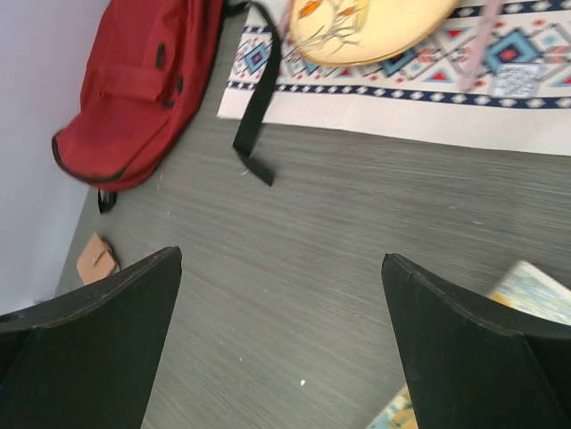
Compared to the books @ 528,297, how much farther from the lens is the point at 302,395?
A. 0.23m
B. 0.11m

B. 0.11m

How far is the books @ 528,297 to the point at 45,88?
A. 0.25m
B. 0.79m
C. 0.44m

B. 0.79m

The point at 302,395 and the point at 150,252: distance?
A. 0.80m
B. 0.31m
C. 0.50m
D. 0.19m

B. 0.31m

